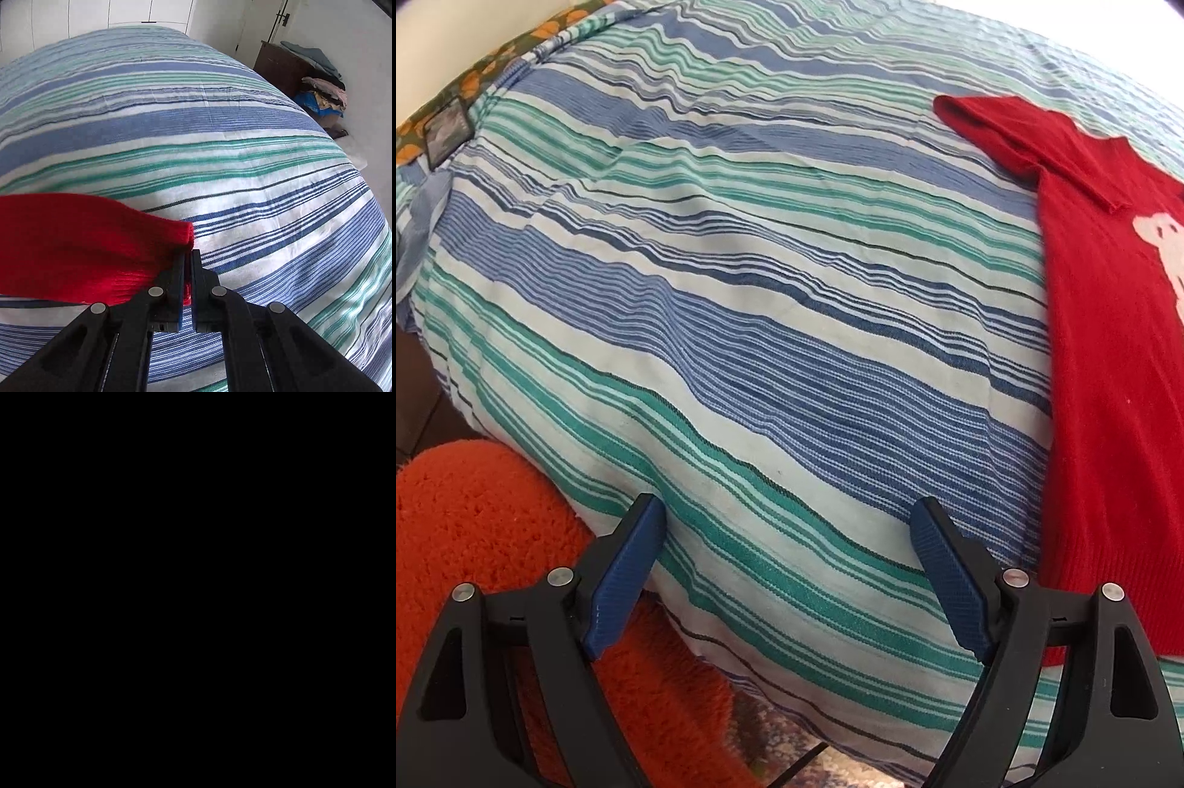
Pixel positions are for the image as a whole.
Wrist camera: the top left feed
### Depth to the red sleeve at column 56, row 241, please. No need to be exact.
11 cm from the camera.

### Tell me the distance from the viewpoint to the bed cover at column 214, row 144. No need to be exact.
About 21 cm from the camera.

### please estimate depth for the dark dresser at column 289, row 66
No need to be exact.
Approximately 117 cm.

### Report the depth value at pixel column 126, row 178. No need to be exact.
The depth is 16 cm.

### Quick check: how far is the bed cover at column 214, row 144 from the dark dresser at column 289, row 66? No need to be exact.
Straight line: 163 cm.

